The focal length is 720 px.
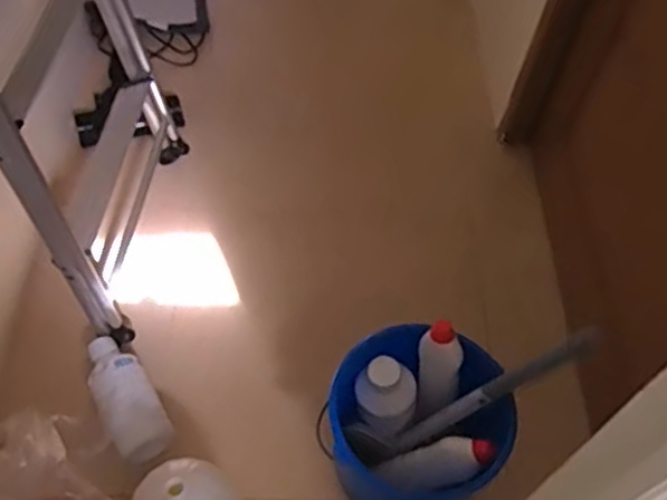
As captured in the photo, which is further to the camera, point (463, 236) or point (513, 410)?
point (463, 236)

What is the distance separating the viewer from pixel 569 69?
143.7cm

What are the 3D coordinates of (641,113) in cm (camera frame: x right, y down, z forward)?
(57.4, -25.5, 136.8)

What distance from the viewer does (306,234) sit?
5.434 feet

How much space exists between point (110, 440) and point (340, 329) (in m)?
0.568

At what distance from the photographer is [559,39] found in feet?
4.690

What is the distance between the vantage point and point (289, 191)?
1.685m

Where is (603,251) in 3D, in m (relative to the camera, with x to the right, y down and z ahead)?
(0.561, 0.004, 1.521)

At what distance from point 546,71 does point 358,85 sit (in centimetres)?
42.7

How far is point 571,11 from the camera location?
1.386 meters

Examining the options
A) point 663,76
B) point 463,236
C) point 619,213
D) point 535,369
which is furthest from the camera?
point 463,236

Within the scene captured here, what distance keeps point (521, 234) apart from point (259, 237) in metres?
0.578

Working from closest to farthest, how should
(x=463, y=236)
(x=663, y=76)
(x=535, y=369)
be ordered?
(x=535, y=369)
(x=663, y=76)
(x=463, y=236)

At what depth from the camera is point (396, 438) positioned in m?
1.103

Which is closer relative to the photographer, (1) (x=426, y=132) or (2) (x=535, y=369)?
(2) (x=535, y=369)

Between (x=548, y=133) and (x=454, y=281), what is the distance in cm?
37.2

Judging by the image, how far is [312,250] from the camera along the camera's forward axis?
1.642 meters

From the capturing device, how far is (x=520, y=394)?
40.30 inches

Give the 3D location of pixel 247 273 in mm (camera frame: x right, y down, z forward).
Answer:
(-182, 51, 1521)

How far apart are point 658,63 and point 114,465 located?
115.4 cm

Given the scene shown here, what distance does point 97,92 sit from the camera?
5.139 feet

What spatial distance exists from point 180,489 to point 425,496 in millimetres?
381
